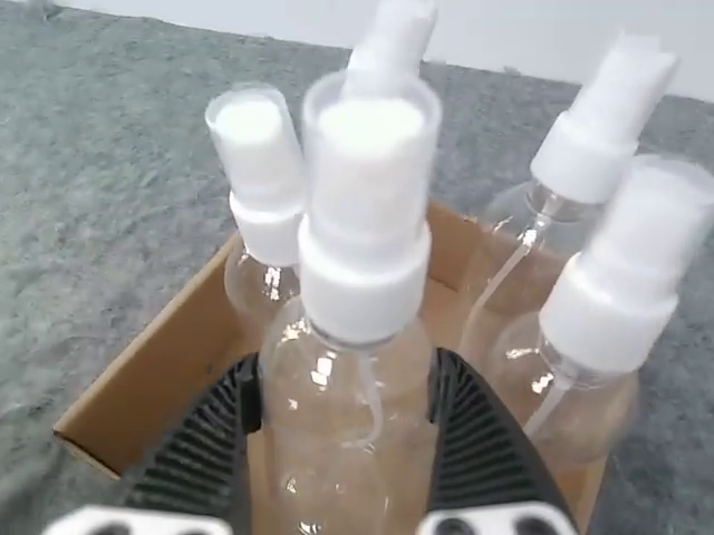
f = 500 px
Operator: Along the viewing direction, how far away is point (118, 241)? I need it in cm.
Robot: The camera is 33.3 cm from point (118, 241).
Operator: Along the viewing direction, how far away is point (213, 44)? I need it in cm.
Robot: The camera is 47.0 cm from point (213, 44).
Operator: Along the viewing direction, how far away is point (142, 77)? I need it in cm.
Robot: The camera is 44.3 cm from point (142, 77).
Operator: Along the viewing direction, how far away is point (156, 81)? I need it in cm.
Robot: The camera is 44.0 cm from point (156, 81).
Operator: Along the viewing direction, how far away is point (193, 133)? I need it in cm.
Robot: The camera is 39.9 cm from point (193, 133).
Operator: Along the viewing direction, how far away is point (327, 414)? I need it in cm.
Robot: The camera is 11.1 cm from point (327, 414).
